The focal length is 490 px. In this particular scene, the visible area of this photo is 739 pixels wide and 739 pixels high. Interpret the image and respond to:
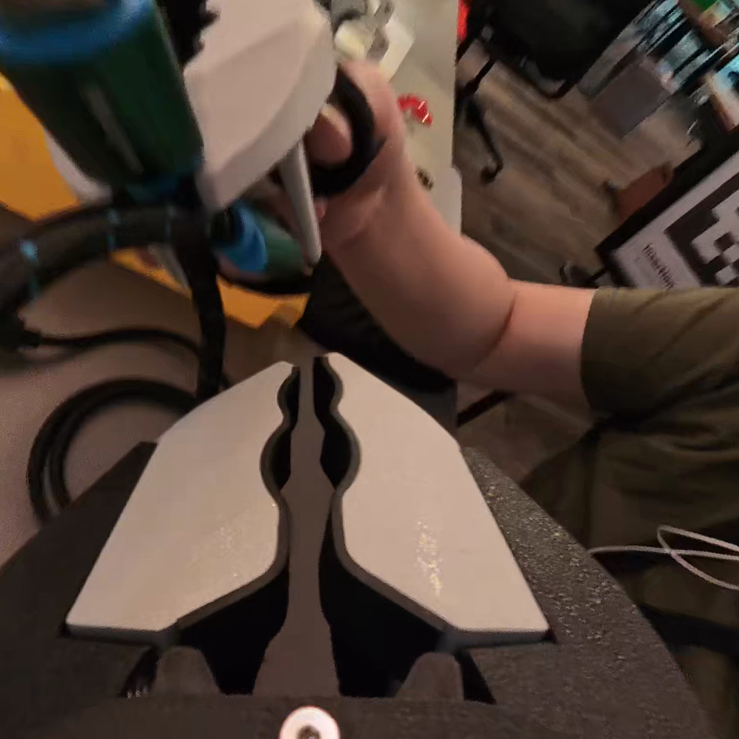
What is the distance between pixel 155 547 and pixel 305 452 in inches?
11.56

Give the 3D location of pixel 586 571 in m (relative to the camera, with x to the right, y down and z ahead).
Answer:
(0.031, 0.030, 0.074)

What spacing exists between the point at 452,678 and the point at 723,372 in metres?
0.379

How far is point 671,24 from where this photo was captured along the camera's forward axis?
4091mm

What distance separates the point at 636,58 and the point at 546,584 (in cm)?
459.8

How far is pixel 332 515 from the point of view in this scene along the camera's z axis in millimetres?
79

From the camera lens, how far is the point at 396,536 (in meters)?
0.076

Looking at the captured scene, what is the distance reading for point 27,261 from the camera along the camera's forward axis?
2.17 inches

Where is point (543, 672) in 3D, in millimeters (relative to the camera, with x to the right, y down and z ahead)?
(21, 37, 60)

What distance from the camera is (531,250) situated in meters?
2.361

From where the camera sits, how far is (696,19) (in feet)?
11.746

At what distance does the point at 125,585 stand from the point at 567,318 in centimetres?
39.6

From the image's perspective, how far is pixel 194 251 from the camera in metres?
0.101

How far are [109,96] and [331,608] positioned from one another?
75 millimetres

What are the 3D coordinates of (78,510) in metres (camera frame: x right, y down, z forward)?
(-0.048, 0.023, 0.074)

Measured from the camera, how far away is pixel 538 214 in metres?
2.590

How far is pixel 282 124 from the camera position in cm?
9.0
